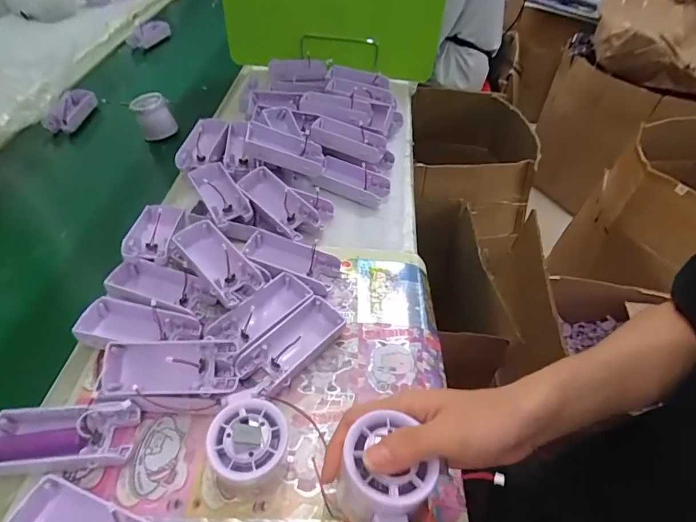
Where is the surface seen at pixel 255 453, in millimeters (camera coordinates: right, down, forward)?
(-67, 139, 303)

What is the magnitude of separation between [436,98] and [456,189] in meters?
0.250

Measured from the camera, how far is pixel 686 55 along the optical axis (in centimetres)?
117.0

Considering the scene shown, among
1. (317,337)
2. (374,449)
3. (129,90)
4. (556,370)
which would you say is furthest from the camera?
(129,90)

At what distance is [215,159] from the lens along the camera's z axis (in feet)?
1.820

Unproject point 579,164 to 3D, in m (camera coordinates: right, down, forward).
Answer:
(0.827, -0.347, 1.500)

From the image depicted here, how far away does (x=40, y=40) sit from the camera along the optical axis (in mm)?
1009

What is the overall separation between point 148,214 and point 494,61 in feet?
3.270

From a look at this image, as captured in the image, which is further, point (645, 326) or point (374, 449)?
point (645, 326)

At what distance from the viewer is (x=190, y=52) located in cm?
108.7

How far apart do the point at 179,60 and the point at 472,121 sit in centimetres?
76.9

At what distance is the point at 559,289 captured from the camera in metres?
0.911

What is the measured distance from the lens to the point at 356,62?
0.862m

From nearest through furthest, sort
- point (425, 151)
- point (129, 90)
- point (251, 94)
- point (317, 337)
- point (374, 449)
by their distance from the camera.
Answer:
point (374, 449)
point (317, 337)
point (251, 94)
point (129, 90)
point (425, 151)

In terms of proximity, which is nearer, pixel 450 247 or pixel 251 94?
pixel 251 94

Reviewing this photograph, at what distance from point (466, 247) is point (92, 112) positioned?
75.6 centimetres

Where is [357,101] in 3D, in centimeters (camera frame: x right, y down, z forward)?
(1.4, -24.5, 64.4)

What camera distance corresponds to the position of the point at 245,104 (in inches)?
27.88

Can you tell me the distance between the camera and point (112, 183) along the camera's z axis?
89.8 centimetres

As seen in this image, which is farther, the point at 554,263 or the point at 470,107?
the point at 554,263

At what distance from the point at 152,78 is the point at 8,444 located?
91.9cm

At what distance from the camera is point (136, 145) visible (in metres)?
0.827

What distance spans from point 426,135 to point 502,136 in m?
0.224
